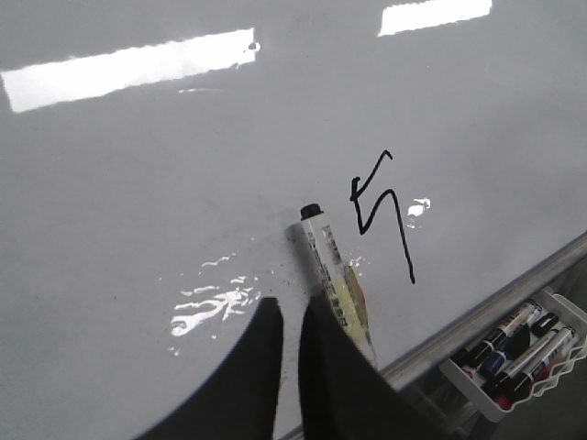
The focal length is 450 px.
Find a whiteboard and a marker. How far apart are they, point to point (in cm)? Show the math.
Whiteboard: pixel (171, 130), depth ≈ 27.9 cm
Marker: pixel (343, 291), depth ≈ 28.5 cm
Difference across the image ≈ 14.6 cm
Depth difference = 28.5 - 27.9 = 0.6 cm
Distance = √(difference across the image² + depth difference²) = √(14.6² + 0.6²) = 14.6 cm
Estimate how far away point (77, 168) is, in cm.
24.9
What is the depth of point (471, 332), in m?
0.36
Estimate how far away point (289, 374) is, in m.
0.29
